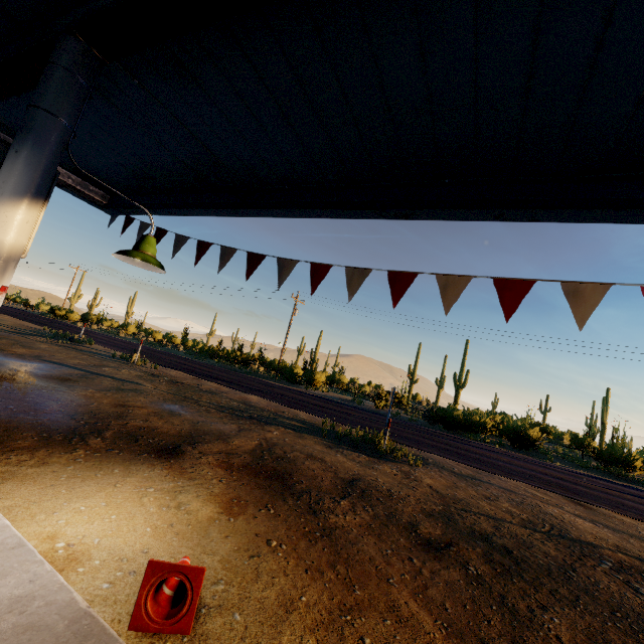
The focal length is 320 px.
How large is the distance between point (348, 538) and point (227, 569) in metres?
1.69

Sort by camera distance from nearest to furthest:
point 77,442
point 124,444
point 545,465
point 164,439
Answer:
point 77,442 < point 124,444 < point 164,439 < point 545,465

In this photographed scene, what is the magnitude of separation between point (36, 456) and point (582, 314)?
21.0ft

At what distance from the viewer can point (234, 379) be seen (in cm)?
1853

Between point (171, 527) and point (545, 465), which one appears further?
point (545, 465)

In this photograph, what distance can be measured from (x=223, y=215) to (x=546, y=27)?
424 centimetres

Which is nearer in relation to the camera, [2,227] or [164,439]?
[2,227]

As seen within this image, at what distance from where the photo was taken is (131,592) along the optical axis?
2549 mm

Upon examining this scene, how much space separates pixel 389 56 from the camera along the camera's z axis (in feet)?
7.37

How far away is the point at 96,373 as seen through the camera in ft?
35.1

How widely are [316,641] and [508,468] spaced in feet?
35.4

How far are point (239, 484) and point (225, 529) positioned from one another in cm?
120

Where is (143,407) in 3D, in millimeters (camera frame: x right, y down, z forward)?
(-4411, 2100, 7953)

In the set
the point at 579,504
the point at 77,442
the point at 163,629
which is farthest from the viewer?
the point at 579,504

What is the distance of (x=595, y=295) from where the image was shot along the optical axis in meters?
2.58

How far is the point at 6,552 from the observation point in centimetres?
240

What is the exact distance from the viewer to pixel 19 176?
234 cm

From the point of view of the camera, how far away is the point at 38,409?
6.08 meters

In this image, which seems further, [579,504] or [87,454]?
[579,504]

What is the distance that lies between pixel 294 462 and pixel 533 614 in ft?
13.4

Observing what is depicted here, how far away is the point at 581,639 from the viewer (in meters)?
3.25

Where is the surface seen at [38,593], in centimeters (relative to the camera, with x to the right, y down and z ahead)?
(-188, 180, 214)

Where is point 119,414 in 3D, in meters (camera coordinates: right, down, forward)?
(-4.38, 1.99, 6.95)
